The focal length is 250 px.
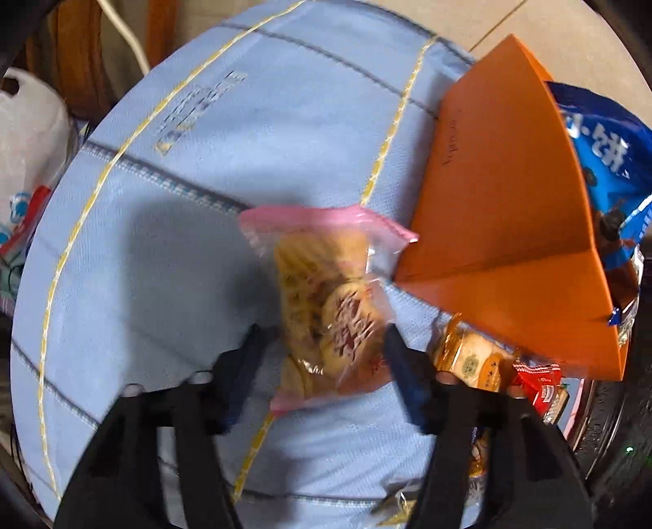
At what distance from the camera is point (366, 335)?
0.371 ft

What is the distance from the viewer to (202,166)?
0.150m

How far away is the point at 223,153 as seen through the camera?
155mm

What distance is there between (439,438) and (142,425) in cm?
8.8

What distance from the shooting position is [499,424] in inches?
2.17

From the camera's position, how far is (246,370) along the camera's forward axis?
86 millimetres

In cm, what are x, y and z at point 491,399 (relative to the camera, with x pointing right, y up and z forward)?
(6.0, -4.7, 6.5)

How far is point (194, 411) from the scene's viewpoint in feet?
0.187

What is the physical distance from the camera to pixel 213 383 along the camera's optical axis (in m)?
0.071

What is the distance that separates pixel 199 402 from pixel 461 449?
7.6 cm

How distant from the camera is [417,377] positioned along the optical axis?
78 millimetres

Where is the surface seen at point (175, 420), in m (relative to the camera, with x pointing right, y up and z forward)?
(-0.042, -0.043, 0.052)

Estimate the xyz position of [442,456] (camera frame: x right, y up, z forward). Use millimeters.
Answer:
(30, -48, 45)

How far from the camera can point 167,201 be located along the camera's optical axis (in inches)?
5.58

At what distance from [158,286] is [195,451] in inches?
4.75
